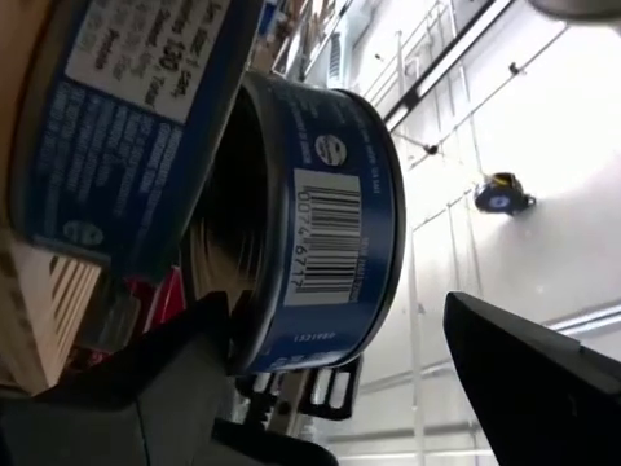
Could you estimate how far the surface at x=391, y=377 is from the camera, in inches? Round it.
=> 134 inches.
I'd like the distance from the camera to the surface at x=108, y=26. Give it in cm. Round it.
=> 8 centimetres.
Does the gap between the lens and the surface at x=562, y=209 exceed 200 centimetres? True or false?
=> True.
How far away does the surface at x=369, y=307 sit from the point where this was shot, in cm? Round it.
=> 11 centimetres.
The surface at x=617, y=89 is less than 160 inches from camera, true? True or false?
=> True.
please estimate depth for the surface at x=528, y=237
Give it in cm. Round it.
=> 271 centimetres.
